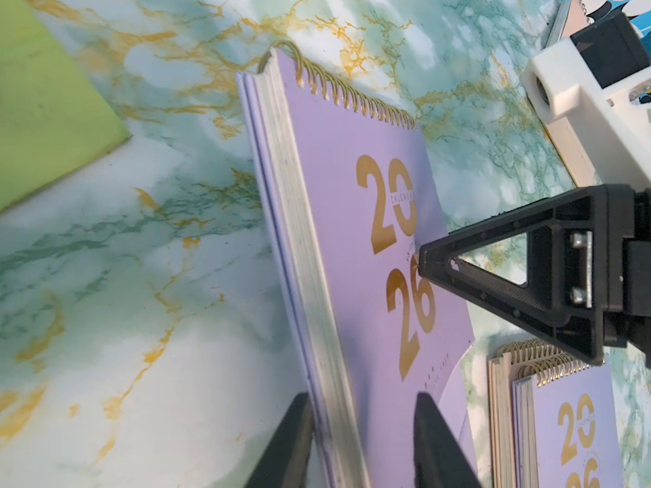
Pixel (82, 398) is at a depth of 13.2 cm.
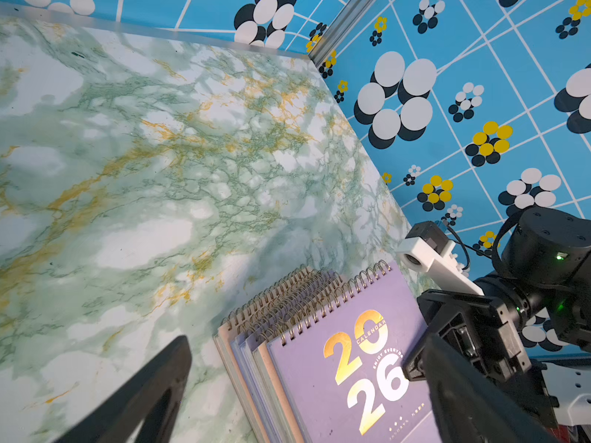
Pixel (244, 219) is at a depth of 33.1 cm.
